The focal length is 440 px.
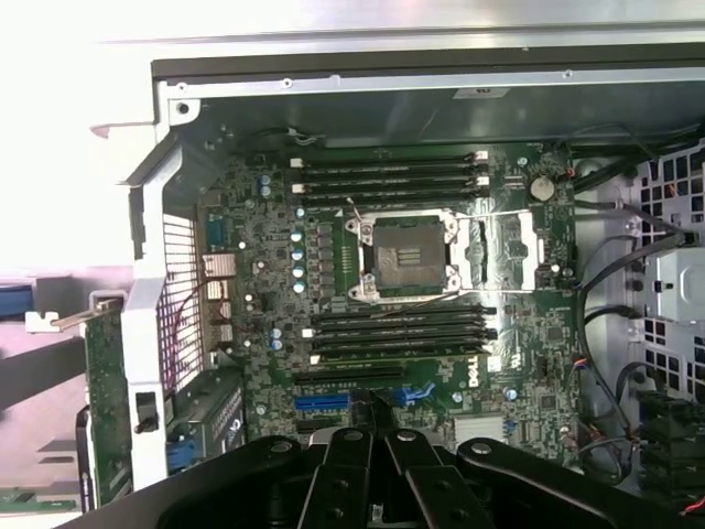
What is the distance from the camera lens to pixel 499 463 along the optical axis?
0.311 feet

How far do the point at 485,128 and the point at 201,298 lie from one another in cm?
24.3

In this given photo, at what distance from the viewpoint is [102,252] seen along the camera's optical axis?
37.1cm

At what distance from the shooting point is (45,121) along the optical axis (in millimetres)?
367

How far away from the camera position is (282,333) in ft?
1.173

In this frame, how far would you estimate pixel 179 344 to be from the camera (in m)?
0.273

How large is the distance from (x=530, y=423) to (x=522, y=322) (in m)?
0.087

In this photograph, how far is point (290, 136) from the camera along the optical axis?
1.029 feet

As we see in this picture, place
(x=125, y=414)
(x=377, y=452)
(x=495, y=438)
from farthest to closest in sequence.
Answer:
(x=495, y=438), (x=125, y=414), (x=377, y=452)

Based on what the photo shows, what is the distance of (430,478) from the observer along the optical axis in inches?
3.33

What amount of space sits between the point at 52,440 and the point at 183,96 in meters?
0.333

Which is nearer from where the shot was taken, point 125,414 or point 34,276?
point 125,414

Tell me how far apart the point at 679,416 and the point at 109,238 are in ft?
1.506

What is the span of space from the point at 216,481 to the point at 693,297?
323 mm

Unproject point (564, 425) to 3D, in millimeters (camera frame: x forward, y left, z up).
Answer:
(368, -182, -134)

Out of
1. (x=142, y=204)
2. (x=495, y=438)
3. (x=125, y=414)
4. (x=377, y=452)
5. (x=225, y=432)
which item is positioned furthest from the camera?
(x=495, y=438)

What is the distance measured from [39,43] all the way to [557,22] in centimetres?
44.2

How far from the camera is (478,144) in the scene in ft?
1.165

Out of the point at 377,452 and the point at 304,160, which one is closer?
the point at 377,452

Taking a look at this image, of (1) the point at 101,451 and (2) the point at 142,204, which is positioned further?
(1) the point at 101,451

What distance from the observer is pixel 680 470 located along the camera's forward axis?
29.8cm

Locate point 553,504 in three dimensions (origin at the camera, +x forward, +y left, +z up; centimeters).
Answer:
(8.4, -4.0, -4.6)

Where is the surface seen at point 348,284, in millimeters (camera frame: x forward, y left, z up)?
(358, 2, -13)
